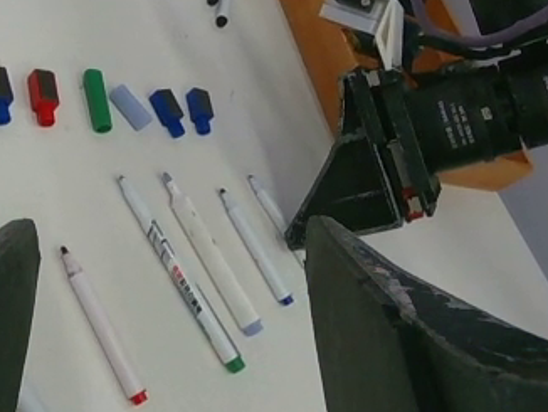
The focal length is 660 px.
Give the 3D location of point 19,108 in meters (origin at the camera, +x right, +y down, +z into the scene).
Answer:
(-0.145, -0.055, 0.356)

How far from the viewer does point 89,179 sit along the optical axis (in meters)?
0.37

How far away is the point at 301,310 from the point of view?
447mm

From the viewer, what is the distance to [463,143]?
406 millimetres

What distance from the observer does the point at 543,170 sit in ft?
2.60

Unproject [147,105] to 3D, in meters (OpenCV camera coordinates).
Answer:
(-0.086, -0.068, 0.432)

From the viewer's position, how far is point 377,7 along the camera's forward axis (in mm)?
415

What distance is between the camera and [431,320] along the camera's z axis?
0.304ft

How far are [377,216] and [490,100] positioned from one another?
0.10m

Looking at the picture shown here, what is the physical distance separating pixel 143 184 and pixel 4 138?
0.299ft

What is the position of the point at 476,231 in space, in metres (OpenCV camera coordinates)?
(0.196, 0.023, 0.680)

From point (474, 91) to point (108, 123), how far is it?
0.720 feet

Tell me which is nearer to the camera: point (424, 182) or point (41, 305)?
point (41, 305)

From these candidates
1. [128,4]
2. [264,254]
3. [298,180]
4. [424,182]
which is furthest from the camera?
[298,180]

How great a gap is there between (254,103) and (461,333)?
17.52 inches

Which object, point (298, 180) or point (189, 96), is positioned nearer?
point (189, 96)

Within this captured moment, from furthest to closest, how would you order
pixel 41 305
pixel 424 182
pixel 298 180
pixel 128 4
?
pixel 298 180, pixel 128 4, pixel 424 182, pixel 41 305

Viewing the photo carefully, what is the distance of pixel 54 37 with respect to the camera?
399 mm

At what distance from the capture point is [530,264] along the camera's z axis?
730mm

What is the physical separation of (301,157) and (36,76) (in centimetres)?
23.5

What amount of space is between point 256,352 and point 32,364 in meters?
0.14

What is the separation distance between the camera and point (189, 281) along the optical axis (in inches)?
14.86
